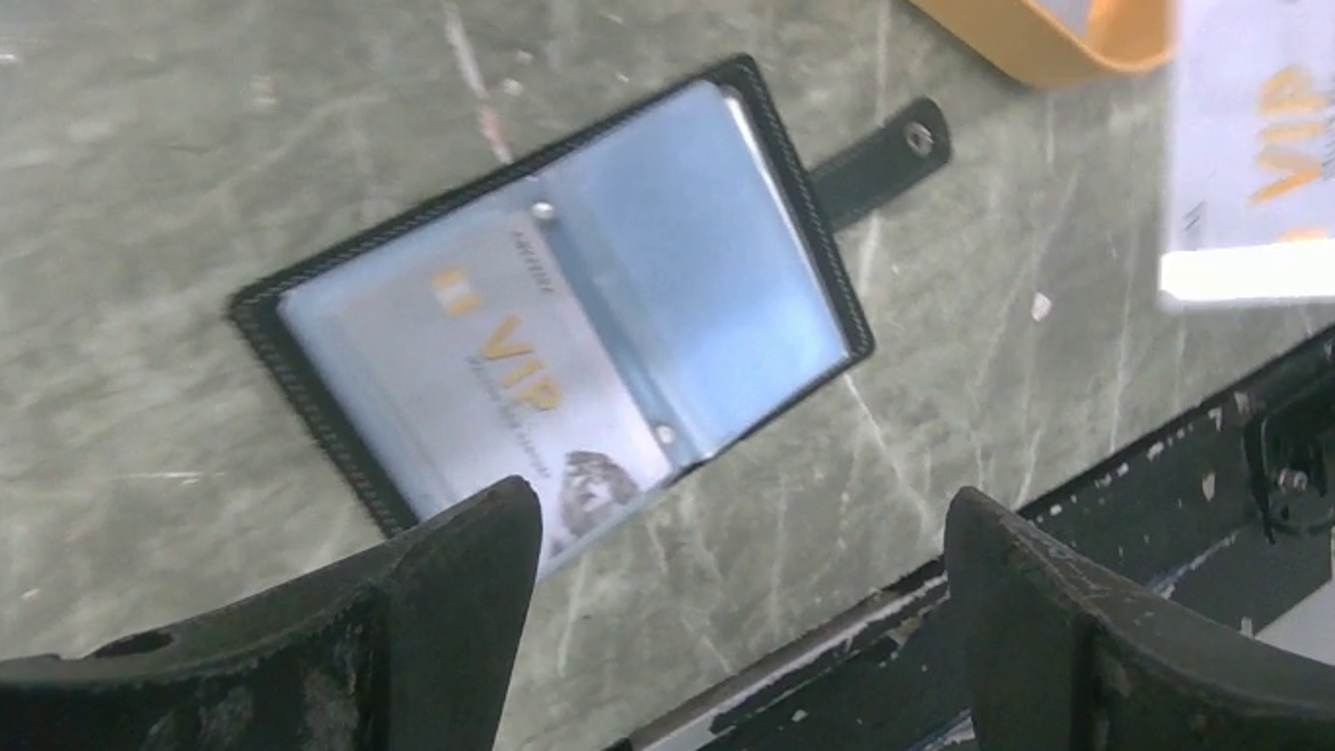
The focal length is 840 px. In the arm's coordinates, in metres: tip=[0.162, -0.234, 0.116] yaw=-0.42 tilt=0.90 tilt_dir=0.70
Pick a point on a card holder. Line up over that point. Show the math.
Card holder: at (567, 327)
Going straight down, the gripper lands at: (585, 424)
Error right in the picture ≈ -0.005 m
Error up in the picture ≈ 0.028 m
Picture right, in the arm's axes = (cos(yaw), sin(yaw)) = (cos(-0.42), sin(-0.42)) = (0.913, -0.408)
Picture up, in the arm's axes = (-sin(yaw), cos(yaw)) = (0.408, 0.913)
Move = error right * picture right + error up * picture up = -0.005 * (0.913, -0.408) + 0.028 * (0.408, 0.913) = (0.007, 0.028) m
Target = tip + move = (0.162, -0.234) + (0.007, 0.028) = (0.169, -0.206) m
Distance to move = sqrt(0.007^2 + 0.028^2) = 0.029 m
Already lined up (within 0.02 m)? 0.029 >= 0.02, so no
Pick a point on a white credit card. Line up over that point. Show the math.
White credit card: at (1318, 100)
Going straight down, the gripper lands at: (585, 424)
Error right in the picture ≈ 0.114 m
Error up in the picture ≈ 0.076 m
Picture right, in the arm's axes = (cos(yaw), sin(yaw)) = (cos(-0.42), sin(-0.42)) = (0.913, -0.408)
Picture up, in the arm's axes = (-sin(yaw), cos(yaw)) = (0.408, 0.913)
Move = error right * picture right + error up * picture up = 0.114 * (0.913, -0.408) + 0.076 * (0.408, 0.913) = (0.135, 0.023) m
Target = tip + move = (0.162, -0.234) + (0.135, 0.023) = (0.297, -0.211) m
Distance to move = sqrt(0.135^2 + 0.023^2) = 0.137 m
Already lined up (within 0.02 m)? 0.137 >= 0.02, so no
